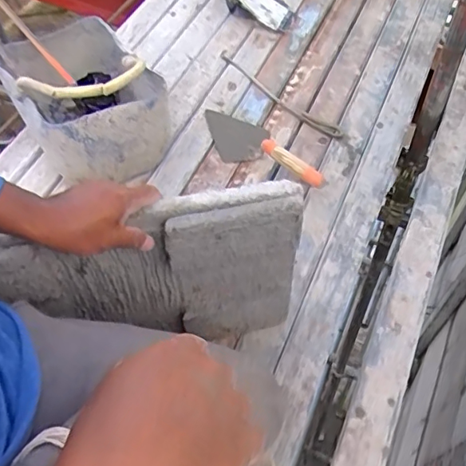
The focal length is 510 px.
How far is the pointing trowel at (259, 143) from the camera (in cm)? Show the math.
Edges: (210, 133), (321, 173)
Physical span ~ 25.4 cm
Apparent span = sqrt((321 - 210)**2 + (173 - 133)**2) = 118 px
Depth = focal length * physical span / apparent span = 510 * 25.4 / 118 = 109.8 cm
